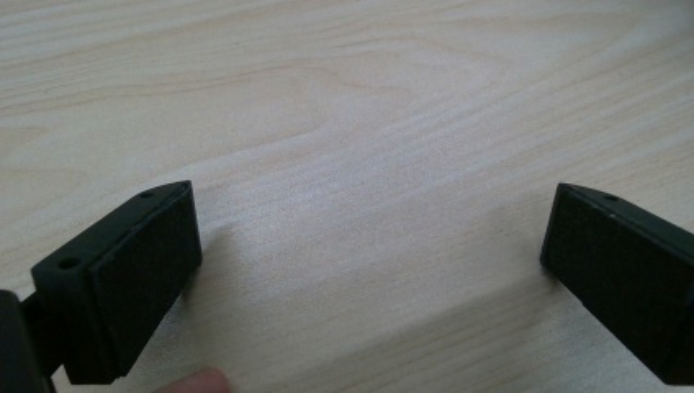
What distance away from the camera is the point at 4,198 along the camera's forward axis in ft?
0.349

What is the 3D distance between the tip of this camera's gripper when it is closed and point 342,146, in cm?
2.2

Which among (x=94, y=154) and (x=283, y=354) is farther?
(x=94, y=154)

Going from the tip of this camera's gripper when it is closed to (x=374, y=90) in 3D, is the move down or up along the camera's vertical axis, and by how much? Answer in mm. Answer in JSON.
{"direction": "up", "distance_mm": 39}

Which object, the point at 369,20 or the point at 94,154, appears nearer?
the point at 94,154

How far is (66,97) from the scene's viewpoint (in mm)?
121

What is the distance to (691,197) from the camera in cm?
11.1

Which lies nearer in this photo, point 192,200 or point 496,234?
point 192,200

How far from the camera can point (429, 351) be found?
0.304 ft

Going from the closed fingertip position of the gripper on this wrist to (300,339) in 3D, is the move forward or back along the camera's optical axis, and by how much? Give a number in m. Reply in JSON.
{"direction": "back", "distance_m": 0.019}

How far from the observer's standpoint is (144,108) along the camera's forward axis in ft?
0.391

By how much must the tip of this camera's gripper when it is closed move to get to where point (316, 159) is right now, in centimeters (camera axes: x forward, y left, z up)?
(0.1, 2.0, 1.4)

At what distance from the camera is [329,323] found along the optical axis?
0.095m

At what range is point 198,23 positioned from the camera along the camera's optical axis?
0.440 feet

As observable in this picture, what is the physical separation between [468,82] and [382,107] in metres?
0.033

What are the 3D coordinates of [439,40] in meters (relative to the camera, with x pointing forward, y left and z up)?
(0.133, -0.035, 0.059)

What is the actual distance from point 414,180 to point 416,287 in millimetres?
32

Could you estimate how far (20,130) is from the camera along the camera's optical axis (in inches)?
4.54

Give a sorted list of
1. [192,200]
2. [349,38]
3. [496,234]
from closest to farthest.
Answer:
[192,200] → [496,234] → [349,38]

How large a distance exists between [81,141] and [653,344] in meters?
0.156

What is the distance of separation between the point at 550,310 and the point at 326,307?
0.062 metres

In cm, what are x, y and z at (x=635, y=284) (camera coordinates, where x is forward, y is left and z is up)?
(6.5, -5.4, -1.6)

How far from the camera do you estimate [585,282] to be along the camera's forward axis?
0.077 metres

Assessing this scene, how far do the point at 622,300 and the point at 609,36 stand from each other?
116mm

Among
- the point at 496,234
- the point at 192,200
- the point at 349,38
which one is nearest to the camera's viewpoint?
the point at 192,200

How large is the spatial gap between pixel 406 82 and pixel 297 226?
0.064 meters

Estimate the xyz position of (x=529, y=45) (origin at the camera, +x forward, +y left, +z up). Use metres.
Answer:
(0.133, -0.069, 0.057)
